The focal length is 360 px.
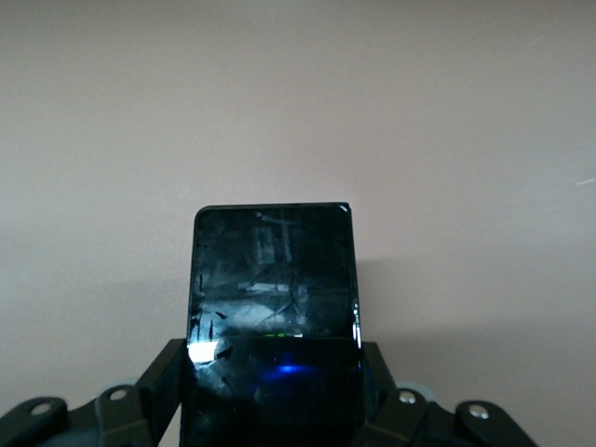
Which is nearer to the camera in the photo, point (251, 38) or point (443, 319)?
point (443, 319)

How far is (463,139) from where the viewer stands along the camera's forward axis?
31.1cm

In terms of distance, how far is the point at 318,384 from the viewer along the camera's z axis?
5.69 inches

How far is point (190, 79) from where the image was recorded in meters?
0.33

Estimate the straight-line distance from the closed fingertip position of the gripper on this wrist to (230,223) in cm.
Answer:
6.4

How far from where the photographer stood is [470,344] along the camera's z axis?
28.3 cm

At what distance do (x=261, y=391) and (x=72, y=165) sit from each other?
0.941 ft

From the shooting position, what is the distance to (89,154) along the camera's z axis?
1.060 feet

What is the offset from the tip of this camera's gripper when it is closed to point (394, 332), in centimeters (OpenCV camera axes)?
(8.6, 2.7, 12.3)

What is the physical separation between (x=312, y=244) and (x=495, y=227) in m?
0.21

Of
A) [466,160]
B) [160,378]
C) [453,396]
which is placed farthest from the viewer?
[466,160]

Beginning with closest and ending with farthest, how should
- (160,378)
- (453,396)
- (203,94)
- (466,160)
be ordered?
1. (160,378)
2. (453,396)
3. (466,160)
4. (203,94)

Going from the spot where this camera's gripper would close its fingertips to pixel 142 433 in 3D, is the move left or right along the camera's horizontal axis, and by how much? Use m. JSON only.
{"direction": "left", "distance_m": 0.029}

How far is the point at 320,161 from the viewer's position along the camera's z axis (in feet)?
1.03

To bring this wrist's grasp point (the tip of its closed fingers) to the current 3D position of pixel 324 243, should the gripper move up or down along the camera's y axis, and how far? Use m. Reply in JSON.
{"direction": "up", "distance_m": 0.051}

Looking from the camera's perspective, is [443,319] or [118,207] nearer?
[443,319]

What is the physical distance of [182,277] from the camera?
302 mm

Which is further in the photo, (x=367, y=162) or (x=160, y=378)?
(x=367, y=162)

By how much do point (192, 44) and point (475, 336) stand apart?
1.171ft

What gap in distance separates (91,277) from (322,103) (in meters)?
0.25

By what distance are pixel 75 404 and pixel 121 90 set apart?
0.899ft

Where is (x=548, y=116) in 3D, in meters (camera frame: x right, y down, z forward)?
(0.216, -0.094, 0.311)

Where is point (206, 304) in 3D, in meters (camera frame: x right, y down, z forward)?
(-0.041, 0.034, 0.157)

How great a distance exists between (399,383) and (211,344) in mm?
183

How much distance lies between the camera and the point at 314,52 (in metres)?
0.33

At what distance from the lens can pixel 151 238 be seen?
0.31 metres

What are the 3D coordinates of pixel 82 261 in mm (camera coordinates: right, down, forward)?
(-188, 31, 308)
